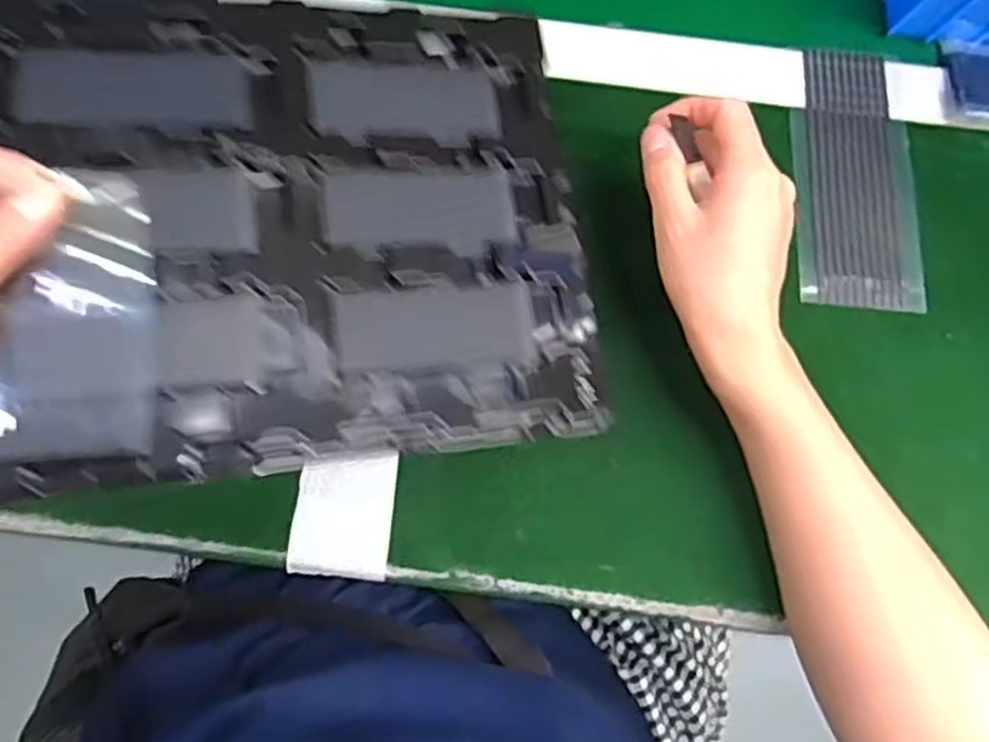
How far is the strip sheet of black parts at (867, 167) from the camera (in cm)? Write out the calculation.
Endpoints: (847, 51), (862, 308)
Actual size ≈ 15.5 cm
Size in the image = sqrt((862 - 847)^2 + (308 - 51)^2) = 257 px
Focal length ≈ 780 px
Depth = focal length * actual size / size in the image = 780 * 15.5 / 257 = 47.0 cm
